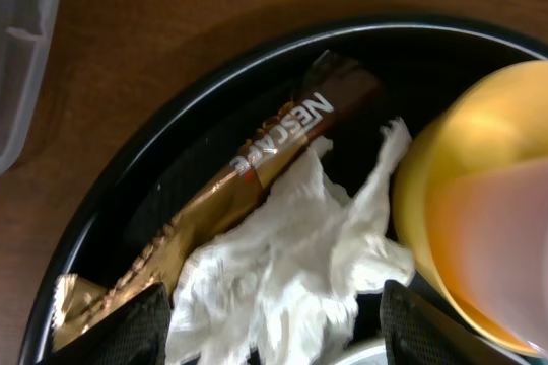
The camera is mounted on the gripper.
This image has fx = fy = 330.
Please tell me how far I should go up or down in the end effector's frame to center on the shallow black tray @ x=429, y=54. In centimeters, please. It's 5.7 centimeters up in the gripper's frame.
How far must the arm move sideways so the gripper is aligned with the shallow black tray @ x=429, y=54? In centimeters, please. It's 8.2 centimeters right.
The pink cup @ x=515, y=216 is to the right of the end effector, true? yes
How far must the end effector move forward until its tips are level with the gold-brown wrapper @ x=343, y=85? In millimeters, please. 80 millimeters from the fingertips.
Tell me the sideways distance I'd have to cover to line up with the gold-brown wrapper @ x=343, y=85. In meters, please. Just about 0.029 meters right.
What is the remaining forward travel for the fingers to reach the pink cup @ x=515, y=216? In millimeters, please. 15 millimeters.
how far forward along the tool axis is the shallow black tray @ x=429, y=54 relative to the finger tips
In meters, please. I'd say 0.119 meters.
